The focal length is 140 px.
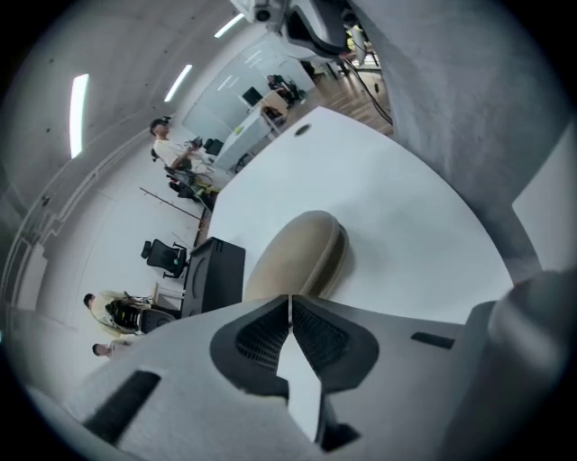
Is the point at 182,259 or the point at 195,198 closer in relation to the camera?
the point at 182,259

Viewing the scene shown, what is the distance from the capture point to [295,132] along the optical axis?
1.234 ft

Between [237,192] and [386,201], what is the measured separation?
42.9 centimetres

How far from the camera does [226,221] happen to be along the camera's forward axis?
39.5 centimetres

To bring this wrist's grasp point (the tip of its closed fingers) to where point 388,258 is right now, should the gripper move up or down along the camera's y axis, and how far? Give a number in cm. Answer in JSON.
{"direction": "up", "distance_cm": 2.2}

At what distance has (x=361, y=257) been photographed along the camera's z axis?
0.455ft

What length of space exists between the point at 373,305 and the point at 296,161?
12.28 inches

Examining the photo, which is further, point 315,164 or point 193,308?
point 315,164

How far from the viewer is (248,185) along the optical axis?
411 mm

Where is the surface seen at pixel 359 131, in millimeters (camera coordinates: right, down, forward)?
(142, -197, 221)

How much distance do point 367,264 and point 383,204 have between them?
77mm

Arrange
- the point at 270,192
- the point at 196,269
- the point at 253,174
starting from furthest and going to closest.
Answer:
the point at 253,174
the point at 270,192
the point at 196,269

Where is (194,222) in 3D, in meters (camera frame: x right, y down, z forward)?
(-1.797, -0.121, 2.291)

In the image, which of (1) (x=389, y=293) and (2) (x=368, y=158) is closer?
(1) (x=389, y=293)

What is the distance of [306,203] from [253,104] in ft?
11.879

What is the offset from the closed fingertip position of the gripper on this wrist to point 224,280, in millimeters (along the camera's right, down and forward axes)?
(-111, 30, 91)

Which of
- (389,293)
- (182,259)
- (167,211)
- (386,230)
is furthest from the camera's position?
(167,211)

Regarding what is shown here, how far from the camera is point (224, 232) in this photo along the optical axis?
373 mm

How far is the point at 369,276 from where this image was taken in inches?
4.95

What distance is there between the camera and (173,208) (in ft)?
6.630

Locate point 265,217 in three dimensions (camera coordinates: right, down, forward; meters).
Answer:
(-0.048, -0.025, 0.281)

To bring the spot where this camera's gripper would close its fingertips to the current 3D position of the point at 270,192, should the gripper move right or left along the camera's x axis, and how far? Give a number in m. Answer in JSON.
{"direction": "left", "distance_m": 0.050}

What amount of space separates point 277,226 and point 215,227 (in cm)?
29.5

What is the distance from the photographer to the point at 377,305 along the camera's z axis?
0.359ft

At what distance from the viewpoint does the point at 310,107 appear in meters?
2.075

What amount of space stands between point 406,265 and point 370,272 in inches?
1.45

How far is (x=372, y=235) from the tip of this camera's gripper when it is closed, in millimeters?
104
